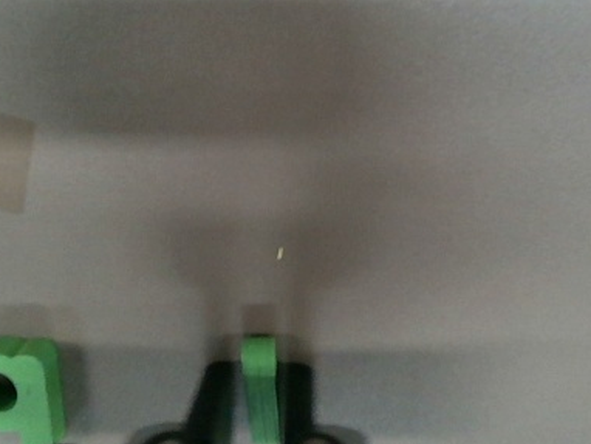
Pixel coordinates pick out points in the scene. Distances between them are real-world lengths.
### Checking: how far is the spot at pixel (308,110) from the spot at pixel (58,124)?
The distance separating the spot at pixel (308,110) and the spot at pixel (58,124) is roughly 5.6 centimeters.

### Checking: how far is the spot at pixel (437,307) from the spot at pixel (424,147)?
The distance separating the spot at pixel (437,307) and the spot at pixel (424,147) is roughly 4.2 centimeters.

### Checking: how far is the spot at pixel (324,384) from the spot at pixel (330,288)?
The distance separating the spot at pixel (324,384) and the spot at pixel (330,288) is roughly 2.9 centimeters.

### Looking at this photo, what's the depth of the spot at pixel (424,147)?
The spot at pixel (424,147) sits 13.5 centimeters from the camera.

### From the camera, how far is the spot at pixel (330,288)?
As far as I can tell, the spot at pixel (330,288) is 14.9 centimeters from the camera.

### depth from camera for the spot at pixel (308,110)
The estimated depth of the spot at pixel (308,110) from the camera is 13.2 centimeters.

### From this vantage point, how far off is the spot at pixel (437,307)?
The spot at pixel (437,307) lies at roughly 15.1 centimeters from the camera.

